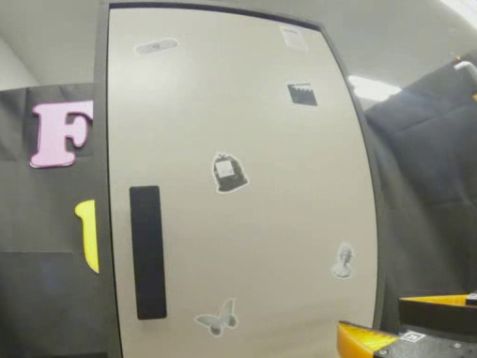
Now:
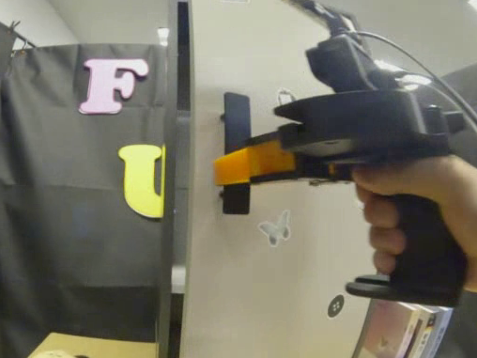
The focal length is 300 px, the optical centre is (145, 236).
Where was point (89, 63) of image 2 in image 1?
[38, 109]
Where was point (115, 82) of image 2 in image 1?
[66, 129]
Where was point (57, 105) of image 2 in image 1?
[7, 159]
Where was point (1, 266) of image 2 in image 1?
out of view
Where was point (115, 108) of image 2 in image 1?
[67, 159]
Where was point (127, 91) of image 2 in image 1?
[79, 139]
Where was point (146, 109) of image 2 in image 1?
[97, 158]
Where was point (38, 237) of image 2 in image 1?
out of view
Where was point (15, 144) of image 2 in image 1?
out of view
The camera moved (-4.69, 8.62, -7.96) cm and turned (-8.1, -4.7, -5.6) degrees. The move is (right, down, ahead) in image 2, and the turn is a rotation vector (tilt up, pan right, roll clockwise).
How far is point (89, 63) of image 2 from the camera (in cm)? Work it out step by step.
Match in image 1: (38, 109)
Lens distortion: too large to triangulate
Depth by eye ≈ 108.5 cm
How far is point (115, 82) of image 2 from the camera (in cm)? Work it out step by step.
Match in image 1: (66, 129)
Lens distortion: too large to triangulate
Depth by eye ≈ 109.5 cm
